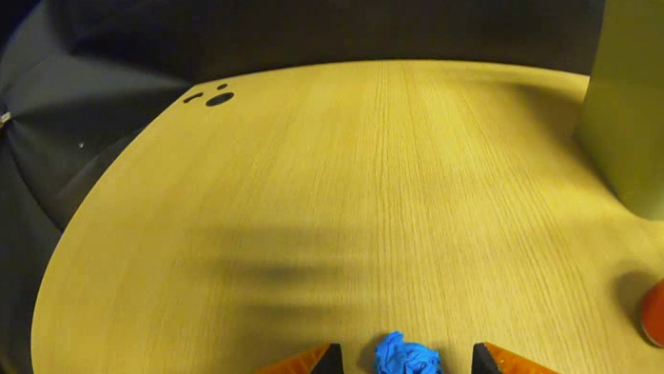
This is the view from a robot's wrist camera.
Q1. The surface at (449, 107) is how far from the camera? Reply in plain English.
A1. The estimated depth of the surface at (449, 107) from the camera is 38.0 cm.

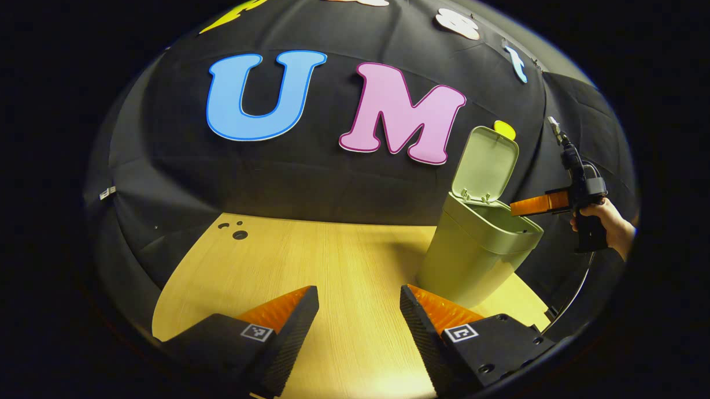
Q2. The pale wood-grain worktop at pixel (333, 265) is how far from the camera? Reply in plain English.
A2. The estimated depth of the pale wood-grain worktop at pixel (333, 265) from the camera is 47.8 cm.

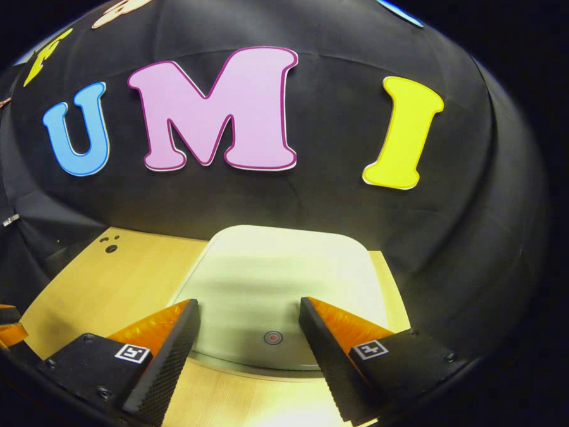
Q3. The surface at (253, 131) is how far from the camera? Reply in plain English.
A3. The estimated depth of the surface at (253, 131) from the camera is 35.7 cm.

